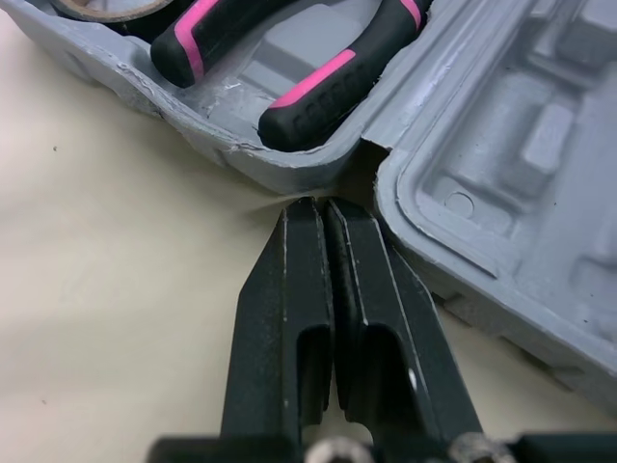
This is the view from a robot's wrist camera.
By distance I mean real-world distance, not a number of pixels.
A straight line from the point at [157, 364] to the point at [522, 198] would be 101mm long.
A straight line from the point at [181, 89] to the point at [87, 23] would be 27mm long.
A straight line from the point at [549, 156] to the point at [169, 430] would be 117mm long.
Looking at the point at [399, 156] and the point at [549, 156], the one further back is the point at [549, 156].
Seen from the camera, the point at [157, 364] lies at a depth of 89mm.
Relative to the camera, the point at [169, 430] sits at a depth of 83mm.
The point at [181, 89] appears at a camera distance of 102mm.
